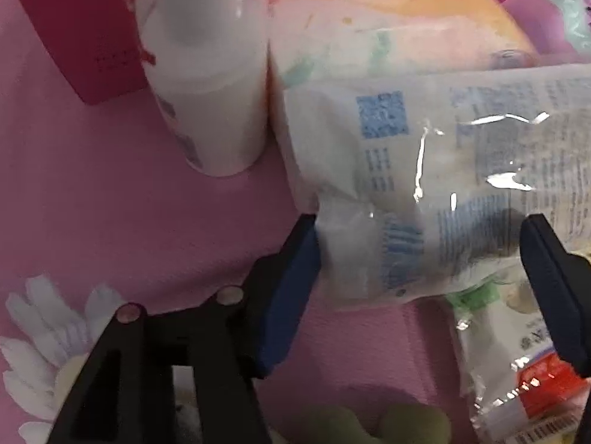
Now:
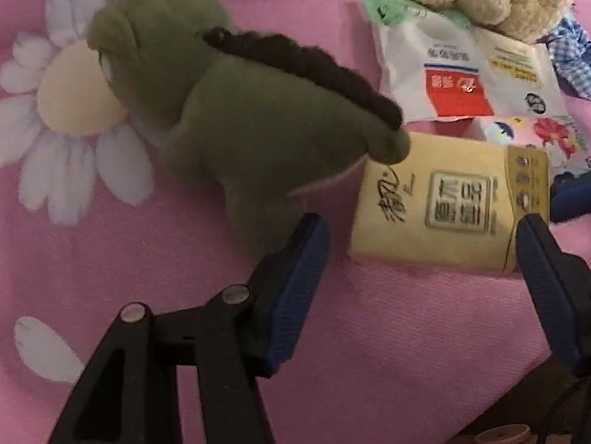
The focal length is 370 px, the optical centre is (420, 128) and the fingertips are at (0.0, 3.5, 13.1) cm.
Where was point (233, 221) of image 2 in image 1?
out of view
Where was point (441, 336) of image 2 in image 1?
out of view
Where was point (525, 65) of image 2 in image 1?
out of view
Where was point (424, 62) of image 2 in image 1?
[515, 361]
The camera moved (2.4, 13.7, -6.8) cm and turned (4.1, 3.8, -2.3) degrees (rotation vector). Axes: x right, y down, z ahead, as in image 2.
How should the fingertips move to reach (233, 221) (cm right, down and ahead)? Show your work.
Match in image 1: out of view, so can't triangulate
Depth by eye ~ 11.3 cm
Right of the camera ~ -6.4 cm
Down from the camera ~ 3.2 cm
From the fingertips = (right, down, depth) - fingertips = (-6.4, 3.2, 11.3) - (0.0, 3.5, 13.1) = (-6.4, -0.3, -1.8) cm
If I closed now, would that point be between the fingertips? no
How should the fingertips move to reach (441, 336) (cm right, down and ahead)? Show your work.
Match in image 1: out of view, so can't triangulate
Depth by eye ~ 13.3 cm
Right of the camera ~ 0.8 cm
Down from the camera ~ 8.5 cm
From the fingertips = (right, down, depth) - fingertips = (0.8, 8.5, 13.3) - (0.0, 3.5, 13.1) = (0.8, 5.0, 0.2) cm
If I closed now, would that point be between the fingertips? no
